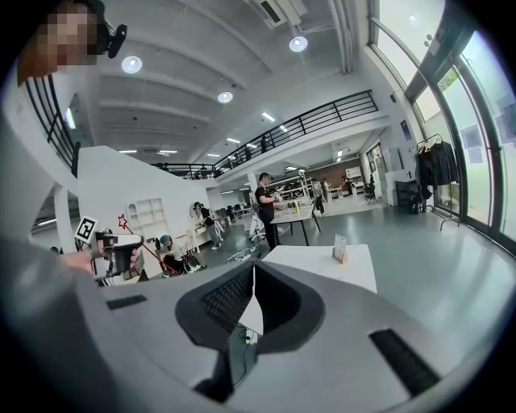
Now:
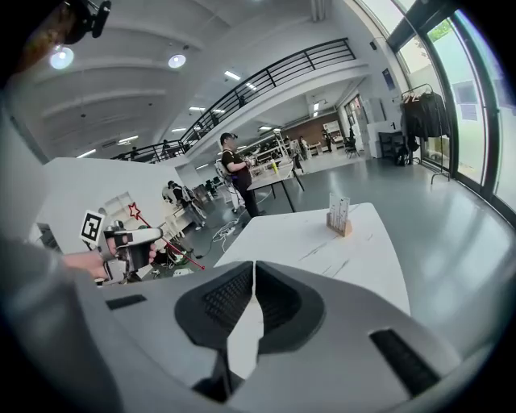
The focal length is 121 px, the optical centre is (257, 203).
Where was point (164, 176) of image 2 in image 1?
[194, 193]
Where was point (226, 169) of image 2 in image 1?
[257, 200]
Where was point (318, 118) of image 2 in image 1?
[341, 163]
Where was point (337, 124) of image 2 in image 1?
[359, 170]
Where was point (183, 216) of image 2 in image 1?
[203, 233]
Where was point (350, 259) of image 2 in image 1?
[343, 276]
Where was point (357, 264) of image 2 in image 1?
[347, 280]
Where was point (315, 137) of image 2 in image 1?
[337, 181]
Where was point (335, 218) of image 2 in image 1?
[338, 251]
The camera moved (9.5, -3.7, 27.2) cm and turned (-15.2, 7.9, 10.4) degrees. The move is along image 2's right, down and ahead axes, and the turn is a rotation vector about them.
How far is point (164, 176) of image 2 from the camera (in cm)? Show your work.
Match in image 1: (194, 193)
Lens distortion: too large to triangulate
Depth ≈ 335.9 cm
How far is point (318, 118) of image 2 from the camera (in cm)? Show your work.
Match in image 1: (341, 163)
Lens distortion: too large to triangulate
Depth ≈ 442.8 cm
